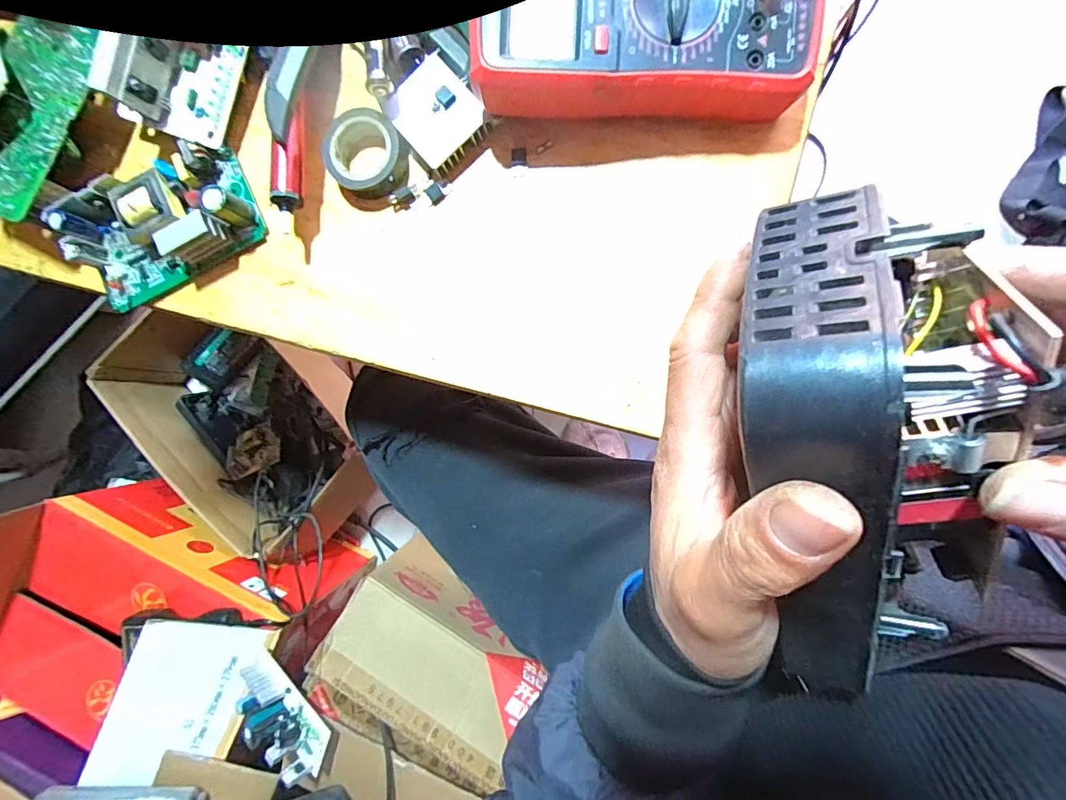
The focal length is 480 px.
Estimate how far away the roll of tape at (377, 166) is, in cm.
30.9
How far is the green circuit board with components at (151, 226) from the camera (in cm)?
31.7
